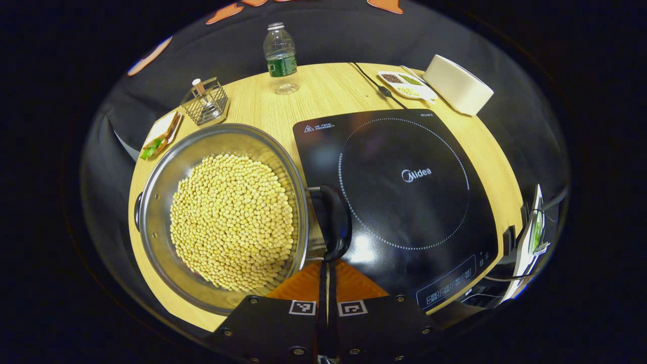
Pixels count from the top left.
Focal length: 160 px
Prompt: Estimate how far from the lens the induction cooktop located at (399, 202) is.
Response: 159 mm

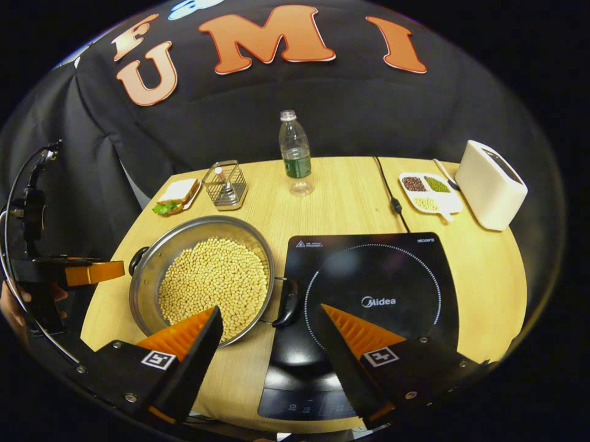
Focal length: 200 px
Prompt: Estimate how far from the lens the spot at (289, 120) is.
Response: 338 mm

